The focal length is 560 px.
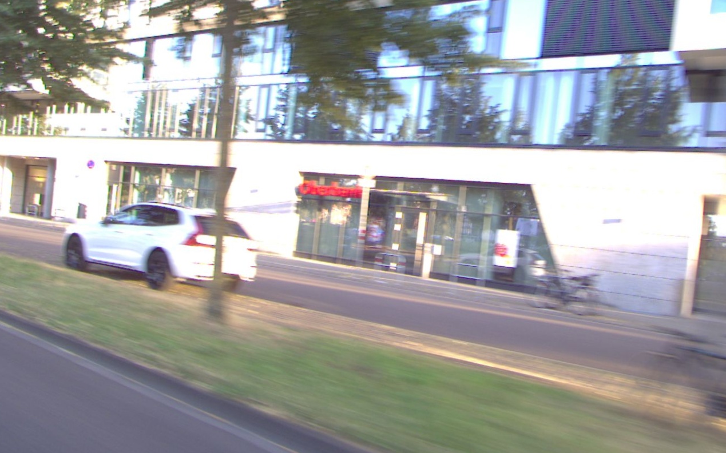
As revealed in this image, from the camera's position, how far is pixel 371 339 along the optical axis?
26.8 ft

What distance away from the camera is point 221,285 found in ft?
24.0

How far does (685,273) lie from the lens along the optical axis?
51.1ft

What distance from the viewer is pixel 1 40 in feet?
38.1

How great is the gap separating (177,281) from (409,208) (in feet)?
37.9

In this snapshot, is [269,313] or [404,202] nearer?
[269,313]

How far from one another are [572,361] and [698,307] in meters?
11.7

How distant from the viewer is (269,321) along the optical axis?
336 inches

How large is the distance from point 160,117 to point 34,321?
2505 cm

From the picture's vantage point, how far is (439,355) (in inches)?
275

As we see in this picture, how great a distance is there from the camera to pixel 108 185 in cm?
3200

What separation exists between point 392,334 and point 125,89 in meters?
27.9

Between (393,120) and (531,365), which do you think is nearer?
(531,365)

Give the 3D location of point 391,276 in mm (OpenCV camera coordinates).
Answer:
(1011, 1673, 19485)

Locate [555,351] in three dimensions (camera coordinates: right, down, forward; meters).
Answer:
(3.20, 1.99, 9.10)

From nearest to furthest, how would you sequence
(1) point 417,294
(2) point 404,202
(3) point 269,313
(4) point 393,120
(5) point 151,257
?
(4) point 393,120, (3) point 269,313, (5) point 151,257, (1) point 417,294, (2) point 404,202

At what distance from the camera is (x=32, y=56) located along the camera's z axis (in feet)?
49.1

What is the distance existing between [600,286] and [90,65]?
14.9m

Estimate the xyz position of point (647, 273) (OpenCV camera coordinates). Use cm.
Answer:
(842, 133, 1614)

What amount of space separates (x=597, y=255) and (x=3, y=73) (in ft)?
51.9

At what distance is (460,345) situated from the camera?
8674 millimetres

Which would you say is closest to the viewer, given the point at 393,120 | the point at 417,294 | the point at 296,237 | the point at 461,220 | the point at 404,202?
the point at 393,120

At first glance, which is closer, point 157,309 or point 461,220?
point 157,309
